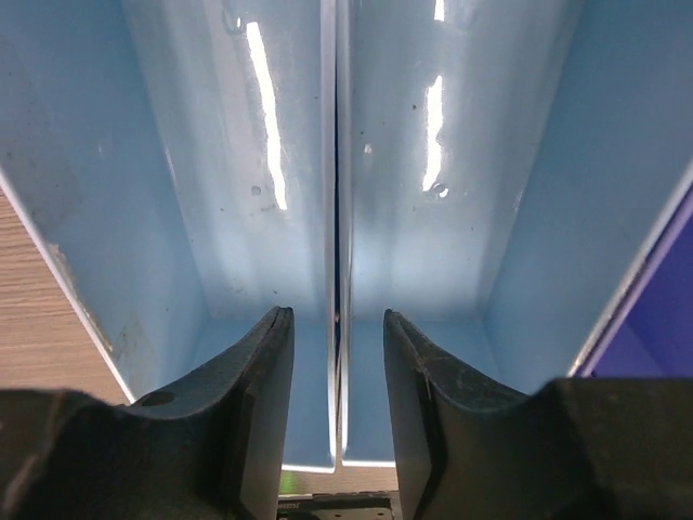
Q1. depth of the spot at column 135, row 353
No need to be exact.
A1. about 152 millimetres

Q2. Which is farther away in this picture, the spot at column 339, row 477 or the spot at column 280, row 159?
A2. the spot at column 339, row 477

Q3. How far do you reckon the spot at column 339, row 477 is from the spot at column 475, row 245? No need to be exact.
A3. about 268 millimetres

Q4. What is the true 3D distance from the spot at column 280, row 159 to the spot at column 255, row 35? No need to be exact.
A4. about 45 millimetres

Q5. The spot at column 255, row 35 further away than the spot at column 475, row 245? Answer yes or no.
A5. no

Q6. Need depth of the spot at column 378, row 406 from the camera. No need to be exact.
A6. about 186 millimetres

